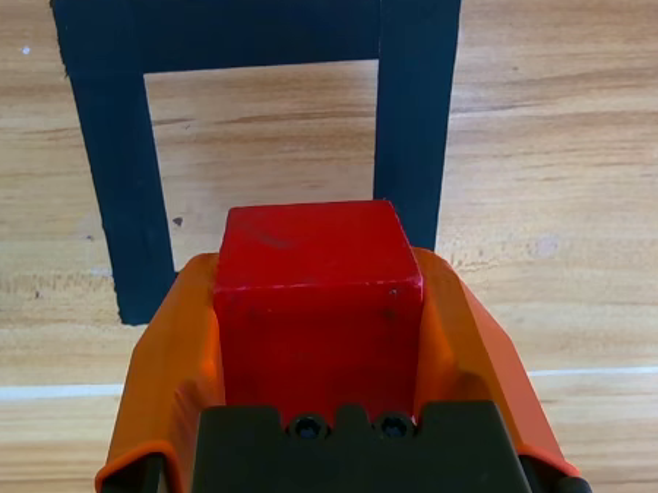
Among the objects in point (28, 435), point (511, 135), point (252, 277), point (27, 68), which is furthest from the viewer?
point (28, 435)

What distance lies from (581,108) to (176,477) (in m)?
0.140

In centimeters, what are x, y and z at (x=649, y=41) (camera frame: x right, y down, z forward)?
(8.3, -5.3, 15.5)

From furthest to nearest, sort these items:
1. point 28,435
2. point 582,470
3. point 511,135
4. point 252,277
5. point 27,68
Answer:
point 582,470 → point 28,435 → point 511,135 → point 27,68 → point 252,277

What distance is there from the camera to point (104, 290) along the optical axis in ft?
0.594

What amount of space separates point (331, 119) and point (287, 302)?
0.067 meters

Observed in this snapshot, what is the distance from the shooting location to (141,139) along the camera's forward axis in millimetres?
157

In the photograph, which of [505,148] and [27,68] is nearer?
[27,68]

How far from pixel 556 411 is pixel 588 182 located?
0.094 metres

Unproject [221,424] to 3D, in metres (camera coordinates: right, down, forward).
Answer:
(-0.015, 0.024, 0.077)

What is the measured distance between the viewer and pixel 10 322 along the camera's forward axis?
0.185m

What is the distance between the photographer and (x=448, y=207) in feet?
0.574

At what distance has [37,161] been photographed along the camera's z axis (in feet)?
0.517

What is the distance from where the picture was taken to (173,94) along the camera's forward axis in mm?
151

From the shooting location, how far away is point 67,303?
183 millimetres

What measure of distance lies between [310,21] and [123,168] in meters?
0.067

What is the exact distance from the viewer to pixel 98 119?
153 millimetres

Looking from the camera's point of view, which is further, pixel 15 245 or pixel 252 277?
pixel 15 245

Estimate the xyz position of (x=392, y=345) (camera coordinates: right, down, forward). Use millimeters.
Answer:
(12, 20, 115)

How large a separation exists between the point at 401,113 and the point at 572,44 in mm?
46

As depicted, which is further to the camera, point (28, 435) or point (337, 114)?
point (28, 435)

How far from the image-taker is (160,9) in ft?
0.461

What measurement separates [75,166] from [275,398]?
0.299 feet
